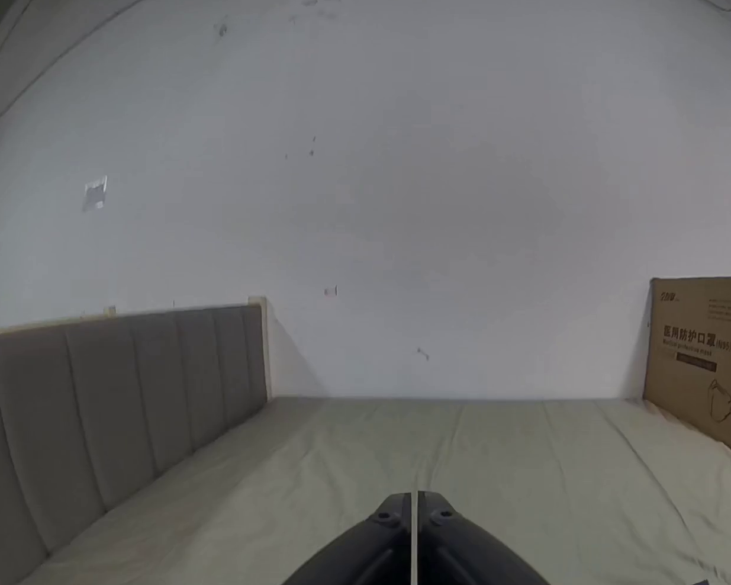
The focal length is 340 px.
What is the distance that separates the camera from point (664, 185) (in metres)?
0.996

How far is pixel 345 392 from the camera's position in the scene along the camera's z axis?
1209 mm

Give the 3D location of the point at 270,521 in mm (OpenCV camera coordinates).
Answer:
(-170, 364, 454)

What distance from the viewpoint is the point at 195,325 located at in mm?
816

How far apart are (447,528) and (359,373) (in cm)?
115.4

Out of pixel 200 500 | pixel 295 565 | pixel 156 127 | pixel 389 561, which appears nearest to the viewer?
pixel 389 561

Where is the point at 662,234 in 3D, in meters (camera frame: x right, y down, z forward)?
(1.172, -0.305, 1.000)

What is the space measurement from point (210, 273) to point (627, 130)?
1817 millimetres

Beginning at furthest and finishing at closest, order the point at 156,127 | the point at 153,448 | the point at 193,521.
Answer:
1. the point at 156,127
2. the point at 153,448
3. the point at 193,521

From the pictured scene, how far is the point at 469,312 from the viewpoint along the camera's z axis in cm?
113.8

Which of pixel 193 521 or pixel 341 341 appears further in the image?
pixel 341 341

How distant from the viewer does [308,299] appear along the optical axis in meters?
1.240

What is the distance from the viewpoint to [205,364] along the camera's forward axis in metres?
0.832

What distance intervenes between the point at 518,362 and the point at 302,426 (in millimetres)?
773

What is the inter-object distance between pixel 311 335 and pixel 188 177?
91.2 centimetres

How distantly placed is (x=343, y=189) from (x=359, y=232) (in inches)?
6.94

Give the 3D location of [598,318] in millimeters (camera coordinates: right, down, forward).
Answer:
(863, 64, 1052)

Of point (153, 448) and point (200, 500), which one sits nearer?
point (200, 500)

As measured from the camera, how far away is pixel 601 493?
0.440 meters

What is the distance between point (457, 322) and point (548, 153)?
2.441 ft

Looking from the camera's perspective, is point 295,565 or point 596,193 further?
point 596,193

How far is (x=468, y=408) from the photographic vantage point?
1016 mm

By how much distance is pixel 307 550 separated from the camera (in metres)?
0.383
